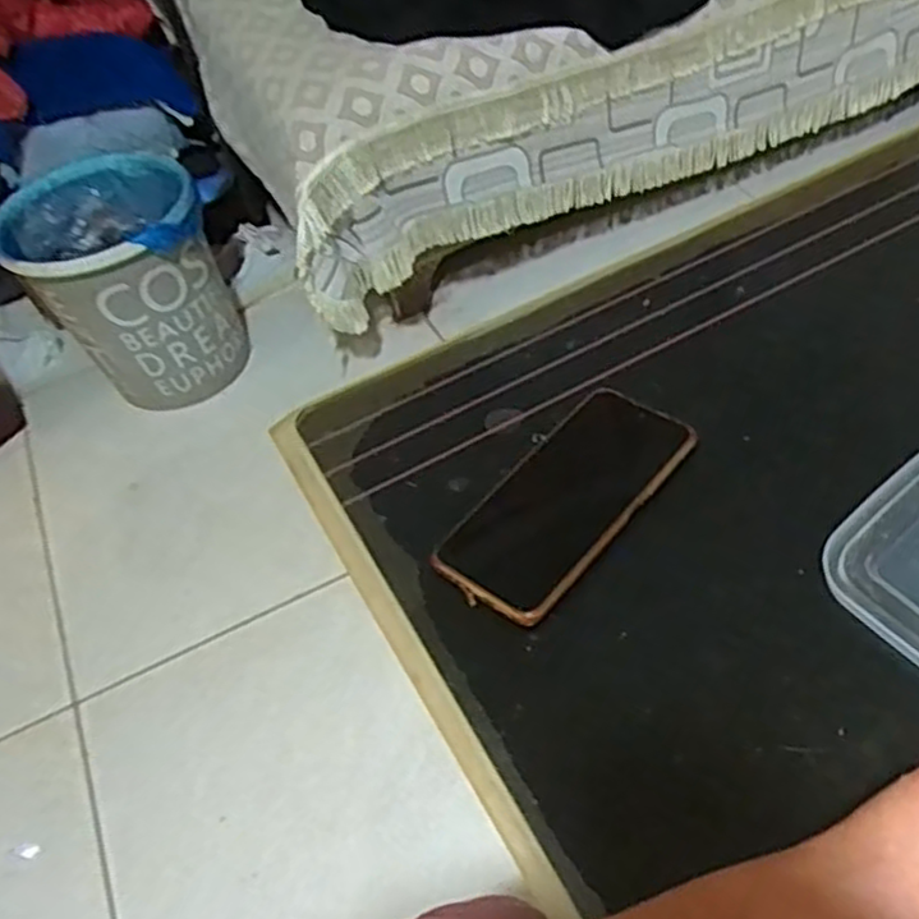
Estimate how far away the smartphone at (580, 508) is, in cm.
50.2
